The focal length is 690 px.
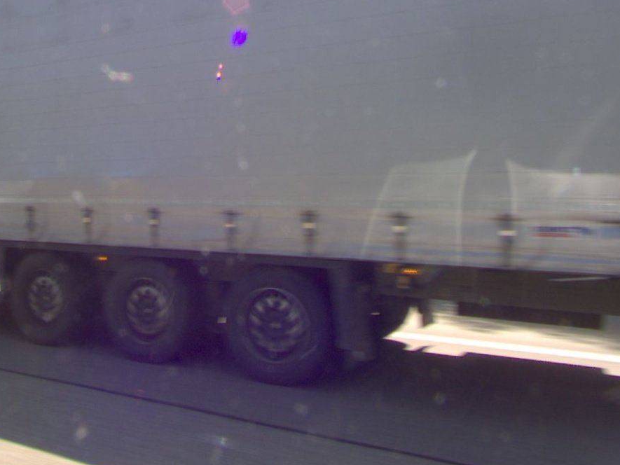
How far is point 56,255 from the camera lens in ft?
23.2

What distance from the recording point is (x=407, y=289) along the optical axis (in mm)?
5473

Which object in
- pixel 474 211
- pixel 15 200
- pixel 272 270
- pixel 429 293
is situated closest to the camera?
pixel 474 211

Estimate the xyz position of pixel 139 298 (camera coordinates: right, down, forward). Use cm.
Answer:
(-155, 58, 614)

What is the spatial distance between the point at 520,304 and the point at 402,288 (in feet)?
2.63

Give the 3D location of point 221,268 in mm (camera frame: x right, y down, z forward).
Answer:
(-838, 325, 6368)

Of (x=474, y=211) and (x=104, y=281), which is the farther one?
(x=104, y=281)

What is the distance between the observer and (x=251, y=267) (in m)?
6.11

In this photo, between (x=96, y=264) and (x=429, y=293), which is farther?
(x=96, y=264)

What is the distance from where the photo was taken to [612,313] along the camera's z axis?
5109mm

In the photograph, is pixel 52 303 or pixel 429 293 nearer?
pixel 429 293

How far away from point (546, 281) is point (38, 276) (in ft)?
15.5

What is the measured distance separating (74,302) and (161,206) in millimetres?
1499

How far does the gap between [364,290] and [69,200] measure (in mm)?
2908

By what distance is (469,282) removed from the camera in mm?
5423

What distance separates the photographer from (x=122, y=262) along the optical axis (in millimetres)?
6866

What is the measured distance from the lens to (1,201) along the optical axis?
6.74m

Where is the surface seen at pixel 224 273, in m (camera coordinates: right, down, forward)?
(-0.80, 0.36, 6.36)

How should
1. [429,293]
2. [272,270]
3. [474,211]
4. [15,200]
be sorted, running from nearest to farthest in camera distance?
1. [474,211]
2. [429,293]
3. [272,270]
4. [15,200]

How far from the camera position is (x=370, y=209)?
5.18m

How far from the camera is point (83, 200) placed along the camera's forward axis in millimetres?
6360

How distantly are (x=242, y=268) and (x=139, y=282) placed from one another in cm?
126

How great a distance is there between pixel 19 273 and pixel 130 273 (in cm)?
314
